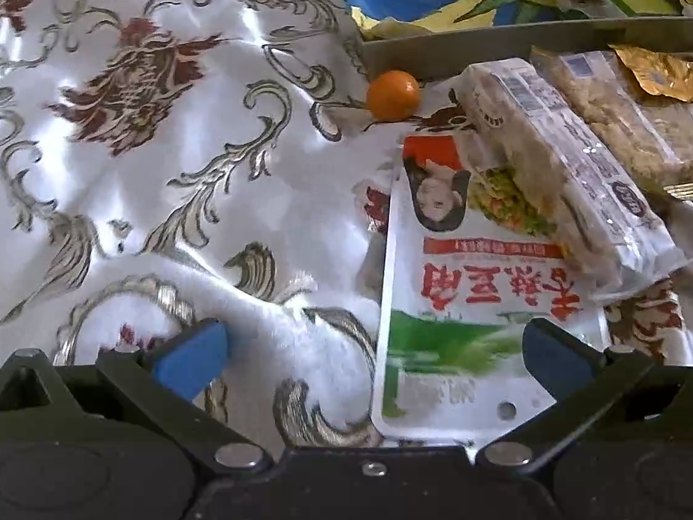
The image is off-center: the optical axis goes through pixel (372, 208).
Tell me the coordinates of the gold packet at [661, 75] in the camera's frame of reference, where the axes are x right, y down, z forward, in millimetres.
(175, -83, 232)
